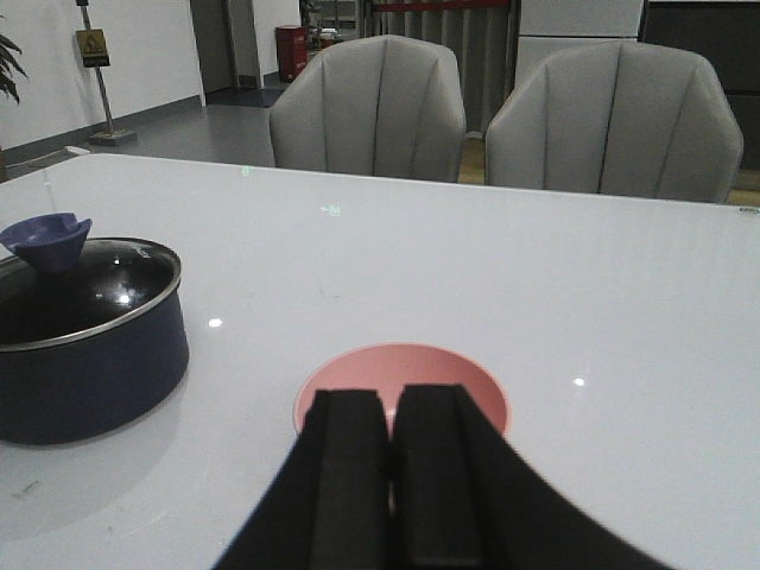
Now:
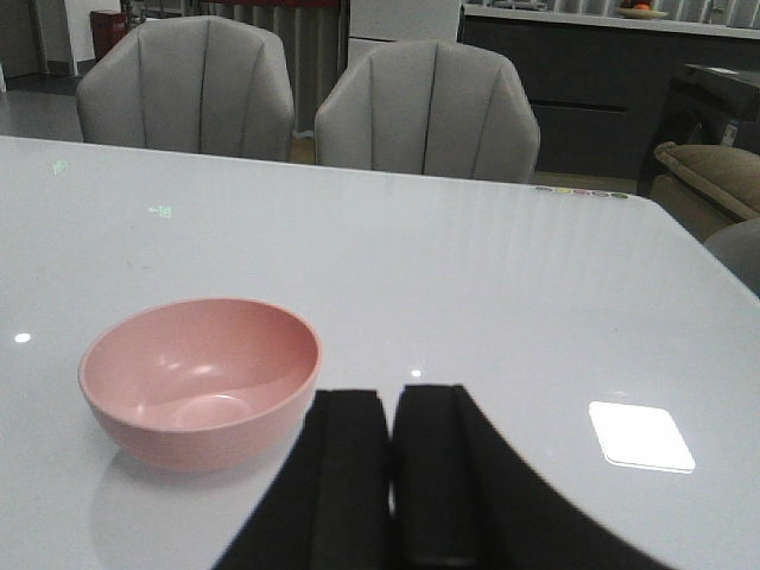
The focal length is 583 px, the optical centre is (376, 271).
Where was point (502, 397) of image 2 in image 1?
[701, 465]
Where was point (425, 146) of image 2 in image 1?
[604, 156]
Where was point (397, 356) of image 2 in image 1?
[579, 407]
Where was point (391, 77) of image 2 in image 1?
[568, 85]
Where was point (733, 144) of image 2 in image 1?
out of view
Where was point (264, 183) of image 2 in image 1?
[438, 207]
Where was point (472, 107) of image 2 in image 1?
[659, 113]
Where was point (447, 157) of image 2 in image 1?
[628, 167]
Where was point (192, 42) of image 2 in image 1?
[371, 62]
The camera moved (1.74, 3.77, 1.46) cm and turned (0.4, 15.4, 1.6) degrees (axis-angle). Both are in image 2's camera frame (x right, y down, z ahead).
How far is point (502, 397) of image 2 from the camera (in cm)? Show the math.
Match in image 1: (701, 465)
Lens distortion: small
Without the rotation = (701, 465) rotated by (-0.4, -15.4, -1.6) degrees = (524, 443)
Shift in y = 443 - 397 = 46 px
Pixels from centre = 443 - 271 = 172 px
Depth = (focal length * move down - pixels from centre * move ahead) / shift = (583 * 3.77 - 172 * 1.46) / 46 = (2197.91 - 251.12) / 46 = 1946.79 / 46 = 42.3 cm
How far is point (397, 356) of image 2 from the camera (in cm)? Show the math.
Match in image 1: (579, 407)
Lens distortion: small
Without the rotation = (579, 407) rotated by (-0.4, -15.4, -1.6) degrees = (418, 400)
Shift in y = 400 - 356 = 44 px
Pixels from centre = 400 - 271 = 129 px
Depth = (focal length * move down - pixels from centre * move ahead) / shift = (583 * 3.77 - 129 * 1.46) / 44 = (2197.91 - 188.34) / 44 = 2009.57 / 44 = 45.7 cm
